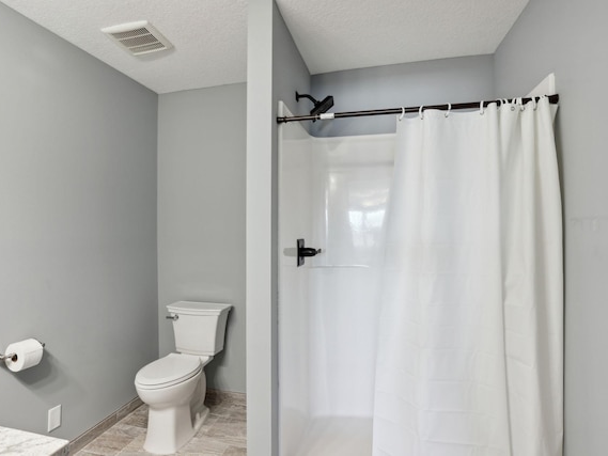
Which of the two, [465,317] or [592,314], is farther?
[465,317]

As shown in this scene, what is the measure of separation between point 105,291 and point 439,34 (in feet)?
8.87

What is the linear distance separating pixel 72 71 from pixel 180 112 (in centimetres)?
84

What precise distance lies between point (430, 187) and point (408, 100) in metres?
1.05

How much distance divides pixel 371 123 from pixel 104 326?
234 centimetres

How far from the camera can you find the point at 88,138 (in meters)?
2.15

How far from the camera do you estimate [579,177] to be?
1.33m

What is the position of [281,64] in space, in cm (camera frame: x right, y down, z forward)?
(-12, -87, 178)

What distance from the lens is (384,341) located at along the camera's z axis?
1641mm

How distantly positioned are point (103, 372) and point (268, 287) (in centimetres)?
153

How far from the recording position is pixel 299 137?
6.56ft

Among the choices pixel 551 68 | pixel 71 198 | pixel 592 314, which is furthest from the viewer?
pixel 71 198

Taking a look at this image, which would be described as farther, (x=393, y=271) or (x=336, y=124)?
(x=336, y=124)

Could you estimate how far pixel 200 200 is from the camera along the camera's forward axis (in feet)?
8.90

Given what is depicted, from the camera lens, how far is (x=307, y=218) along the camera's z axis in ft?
7.15

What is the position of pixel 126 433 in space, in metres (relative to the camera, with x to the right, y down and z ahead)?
(-1.20, 1.39, 2.22)

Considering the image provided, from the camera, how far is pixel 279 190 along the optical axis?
5.59 ft

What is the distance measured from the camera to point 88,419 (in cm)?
210

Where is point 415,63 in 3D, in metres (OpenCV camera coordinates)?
(0.77, -1.14, 2.35)

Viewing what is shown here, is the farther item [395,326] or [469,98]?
[469,98]

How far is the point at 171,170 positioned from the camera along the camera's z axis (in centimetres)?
278

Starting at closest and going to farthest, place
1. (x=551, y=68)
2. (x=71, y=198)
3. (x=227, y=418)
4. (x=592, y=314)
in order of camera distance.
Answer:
(x=592, y=314) < (x=551, y=68) < (x=71, y=198) < (x=227, y=418)

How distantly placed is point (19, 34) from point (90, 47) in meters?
0.40
